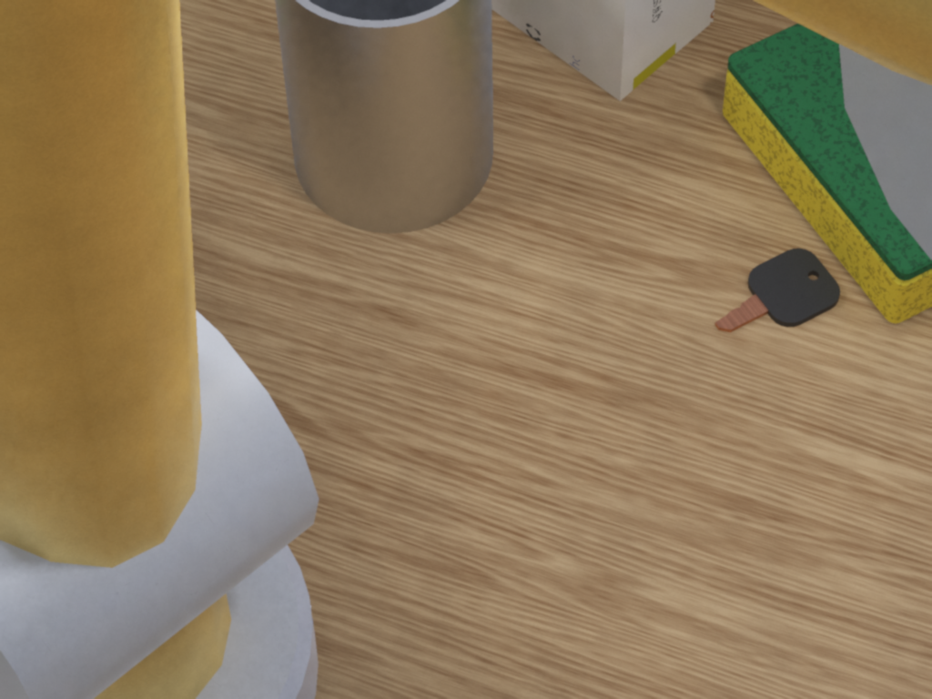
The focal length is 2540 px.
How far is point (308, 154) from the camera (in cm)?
90.1
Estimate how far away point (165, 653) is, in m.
0.744
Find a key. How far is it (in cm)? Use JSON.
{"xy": [785, 291], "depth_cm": 89.7}
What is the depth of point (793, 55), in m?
0.916
